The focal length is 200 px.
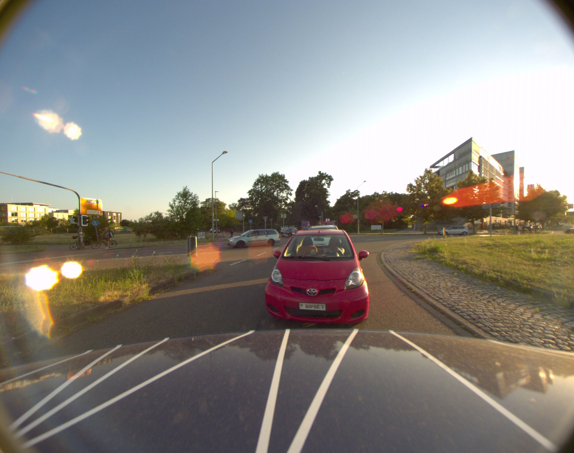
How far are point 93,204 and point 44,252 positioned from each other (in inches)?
220

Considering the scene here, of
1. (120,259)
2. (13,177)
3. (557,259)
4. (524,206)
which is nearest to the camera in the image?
(557,259)

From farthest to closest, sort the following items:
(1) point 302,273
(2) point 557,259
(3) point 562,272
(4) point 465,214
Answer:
(4) point 465,214 > (2) point 557,259 > (3) point 562,272 > (1) point 302,273

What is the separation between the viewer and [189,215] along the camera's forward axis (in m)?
29.7

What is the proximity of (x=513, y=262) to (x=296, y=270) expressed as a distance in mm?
8112

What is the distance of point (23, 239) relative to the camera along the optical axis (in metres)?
24.3

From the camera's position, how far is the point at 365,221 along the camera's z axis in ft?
217

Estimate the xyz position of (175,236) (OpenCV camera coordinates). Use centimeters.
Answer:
(-1640, 115, 2942)

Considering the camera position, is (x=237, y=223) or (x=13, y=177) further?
(x=237, y=223)

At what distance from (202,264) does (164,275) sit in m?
3.22

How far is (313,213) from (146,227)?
36.5 m

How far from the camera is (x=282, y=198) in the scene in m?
70.7

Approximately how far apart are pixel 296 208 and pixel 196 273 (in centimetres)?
4649

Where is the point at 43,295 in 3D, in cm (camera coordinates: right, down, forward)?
(-554, 152, 457)

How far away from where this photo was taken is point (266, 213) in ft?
237

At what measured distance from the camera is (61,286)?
17.2 ft

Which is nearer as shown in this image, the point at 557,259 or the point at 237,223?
the point at 557,259

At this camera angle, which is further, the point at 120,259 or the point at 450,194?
the point at 450,194

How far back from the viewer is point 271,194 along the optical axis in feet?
228

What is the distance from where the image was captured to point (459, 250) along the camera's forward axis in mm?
10076

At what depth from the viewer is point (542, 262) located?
653cm

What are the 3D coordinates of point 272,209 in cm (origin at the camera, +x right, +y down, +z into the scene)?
(-545, -666, 6870)

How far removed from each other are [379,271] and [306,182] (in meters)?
49.5
